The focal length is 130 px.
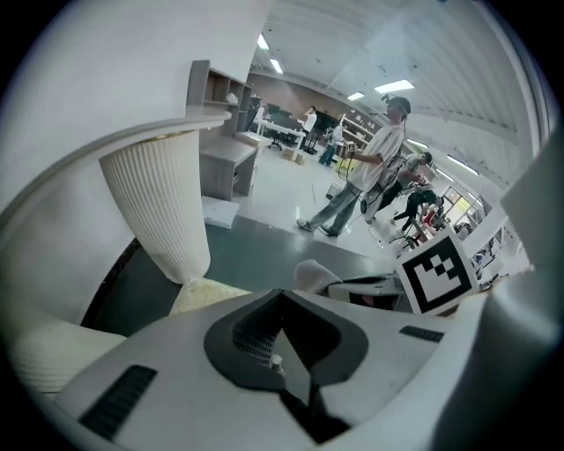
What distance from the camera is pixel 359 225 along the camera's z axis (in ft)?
7.376

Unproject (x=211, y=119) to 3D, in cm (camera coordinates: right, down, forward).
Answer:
(-13.9, -21.4, 20.7)

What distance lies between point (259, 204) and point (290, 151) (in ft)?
8.114

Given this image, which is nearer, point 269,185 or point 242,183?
point 242,183

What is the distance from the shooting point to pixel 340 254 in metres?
1.162

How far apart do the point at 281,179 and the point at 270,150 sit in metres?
1.824

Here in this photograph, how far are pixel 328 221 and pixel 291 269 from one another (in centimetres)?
136.5

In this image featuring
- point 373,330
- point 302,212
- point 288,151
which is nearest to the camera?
point 373,330

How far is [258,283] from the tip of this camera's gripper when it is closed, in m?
0.734

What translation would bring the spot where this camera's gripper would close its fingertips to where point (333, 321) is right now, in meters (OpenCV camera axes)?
(0.020, -0.003, -0.051)

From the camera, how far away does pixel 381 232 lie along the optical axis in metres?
2.317

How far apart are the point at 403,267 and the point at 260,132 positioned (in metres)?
4.319

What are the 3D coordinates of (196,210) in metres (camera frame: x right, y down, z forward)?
(-0.298, -0.056, 0.424)

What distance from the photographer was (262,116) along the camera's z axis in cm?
285.2

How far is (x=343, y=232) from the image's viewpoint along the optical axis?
1.923 m

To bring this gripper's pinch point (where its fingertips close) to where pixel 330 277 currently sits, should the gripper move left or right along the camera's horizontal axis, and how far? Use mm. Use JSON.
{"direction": "right", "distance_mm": 71}

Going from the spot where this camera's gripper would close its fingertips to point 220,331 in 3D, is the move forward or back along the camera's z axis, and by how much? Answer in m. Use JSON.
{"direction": "back", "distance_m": 0.058}

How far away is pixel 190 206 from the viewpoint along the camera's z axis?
1.245 feet

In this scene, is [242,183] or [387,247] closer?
[242,183]

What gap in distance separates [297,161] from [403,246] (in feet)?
11.100

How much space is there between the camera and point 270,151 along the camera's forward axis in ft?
11.854

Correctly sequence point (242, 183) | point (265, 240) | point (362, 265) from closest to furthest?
point (265, 240)
point (362, 265)
point (242, 183)

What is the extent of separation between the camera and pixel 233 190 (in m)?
1.741

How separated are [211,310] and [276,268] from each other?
2.740ft

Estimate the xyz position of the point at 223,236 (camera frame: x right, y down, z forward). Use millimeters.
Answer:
(-415, 77, 907)

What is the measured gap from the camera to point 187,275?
54.5cm

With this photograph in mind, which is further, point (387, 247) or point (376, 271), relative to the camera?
point (387, 247)
